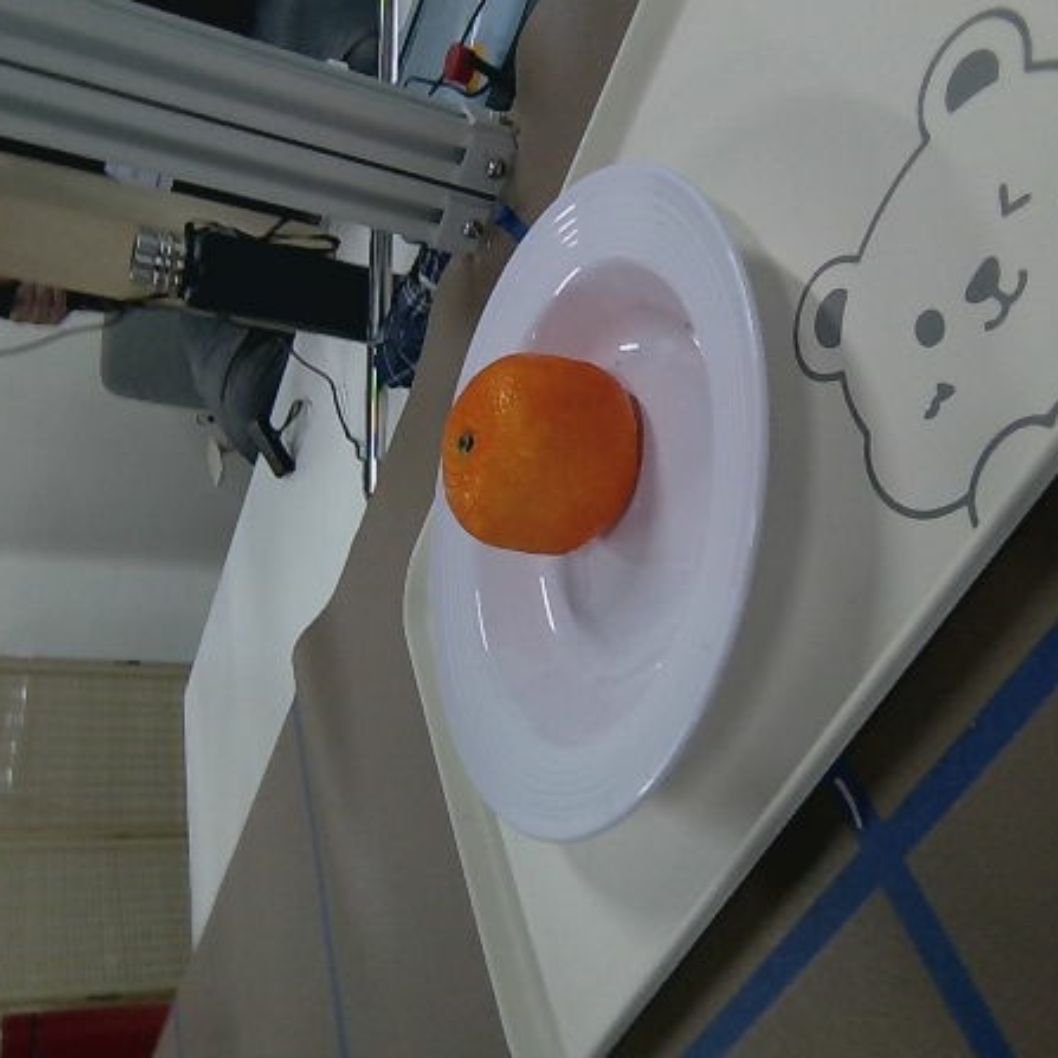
The width across the orange located at x=545, y=429 works out to 0.07 m.
Seen from the camera, of the tray located at x=976, y=145 and the orange located at x=545, y=429 the further one is the orange.
